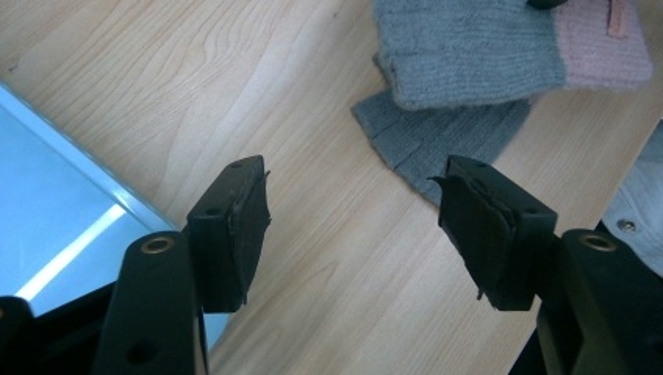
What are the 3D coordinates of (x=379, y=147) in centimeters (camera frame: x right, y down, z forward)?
(3.1, -2.6, 22.2)

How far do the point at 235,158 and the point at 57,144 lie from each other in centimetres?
9.8

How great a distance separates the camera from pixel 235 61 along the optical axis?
225 mm

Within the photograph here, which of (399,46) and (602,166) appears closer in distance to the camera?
(399,46)

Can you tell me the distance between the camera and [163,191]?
202 mm

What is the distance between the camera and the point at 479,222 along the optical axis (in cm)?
8.7

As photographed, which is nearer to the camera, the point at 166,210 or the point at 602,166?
the point at 166,210

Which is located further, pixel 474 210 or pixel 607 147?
pixel 607 147

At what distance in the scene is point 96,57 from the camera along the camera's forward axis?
214mm

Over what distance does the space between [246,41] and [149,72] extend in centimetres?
6.6

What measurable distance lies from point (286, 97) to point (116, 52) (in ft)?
0.369

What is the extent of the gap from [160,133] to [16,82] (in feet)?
0.299

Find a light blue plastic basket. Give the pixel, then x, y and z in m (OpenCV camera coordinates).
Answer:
(47, 203), at (-0.162, 0.009, 0.192)

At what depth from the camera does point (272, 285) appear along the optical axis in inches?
7.86

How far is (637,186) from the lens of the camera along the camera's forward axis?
257 mm

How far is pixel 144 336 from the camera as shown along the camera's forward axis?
51 millimetres

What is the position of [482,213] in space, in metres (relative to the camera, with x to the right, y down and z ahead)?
(0.038, 0.006, 0.086)

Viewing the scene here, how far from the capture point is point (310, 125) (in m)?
0.222
